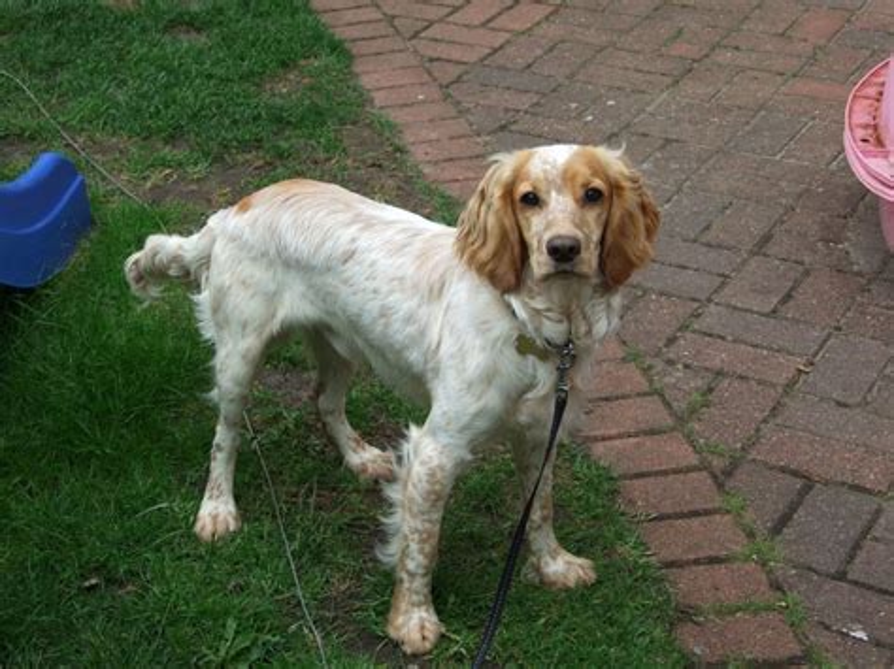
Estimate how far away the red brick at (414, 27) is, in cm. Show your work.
Edges: (393, 19), (430, 25)
Actual span ~ 18.1 cm
Span in pixels = sqrt((430 - 393)**2 + (25 - 19)**2) = 37 px
Focal length ~ 1330 px
Distance = focal length * actual span / span in pixels = 1330 * 18.1 / 37 = 650.6 cm
